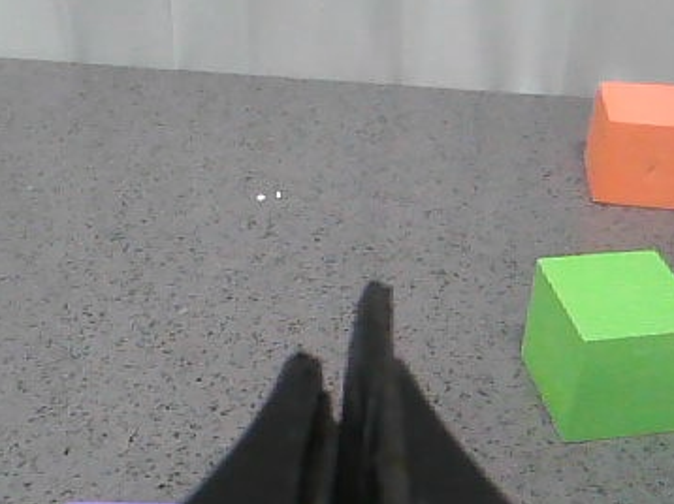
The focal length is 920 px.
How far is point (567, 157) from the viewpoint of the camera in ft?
2.108

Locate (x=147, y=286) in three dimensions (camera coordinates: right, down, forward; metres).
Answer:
(-0.105, 0.019, 0.516)

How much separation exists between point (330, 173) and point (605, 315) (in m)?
0.259

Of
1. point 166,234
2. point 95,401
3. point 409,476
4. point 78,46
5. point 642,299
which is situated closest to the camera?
point 409,476

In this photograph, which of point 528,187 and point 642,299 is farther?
point 528,187

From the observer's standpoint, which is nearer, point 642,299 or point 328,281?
point 642,299

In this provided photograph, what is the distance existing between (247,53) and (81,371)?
35.7 centimetres

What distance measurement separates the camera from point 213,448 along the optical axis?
0.422m

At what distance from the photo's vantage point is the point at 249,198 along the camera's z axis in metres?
0.594

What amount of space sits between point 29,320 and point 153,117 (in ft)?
0.771

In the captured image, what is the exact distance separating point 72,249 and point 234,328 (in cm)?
12.2

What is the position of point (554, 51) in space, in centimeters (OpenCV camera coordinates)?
(16.9, -15.6, 70.9)

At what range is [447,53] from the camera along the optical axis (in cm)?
72.0

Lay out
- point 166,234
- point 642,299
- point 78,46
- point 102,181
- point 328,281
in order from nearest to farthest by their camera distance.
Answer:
point 642,299 < point 328,281 < point 166,234 < point 102,181 < point 78,46

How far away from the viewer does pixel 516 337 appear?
0.486 m

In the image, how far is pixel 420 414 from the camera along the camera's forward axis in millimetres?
104

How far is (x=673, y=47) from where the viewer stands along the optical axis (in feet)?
2.288

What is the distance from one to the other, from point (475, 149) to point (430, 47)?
115 millimetres

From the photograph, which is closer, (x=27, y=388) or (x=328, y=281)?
(x=27, y=388)

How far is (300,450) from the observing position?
0.096 metres

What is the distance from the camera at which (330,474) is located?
11.2 cm

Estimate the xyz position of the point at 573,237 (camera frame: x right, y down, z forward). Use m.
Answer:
(0.144, -0.009, 0.561)

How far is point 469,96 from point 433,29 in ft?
0.196
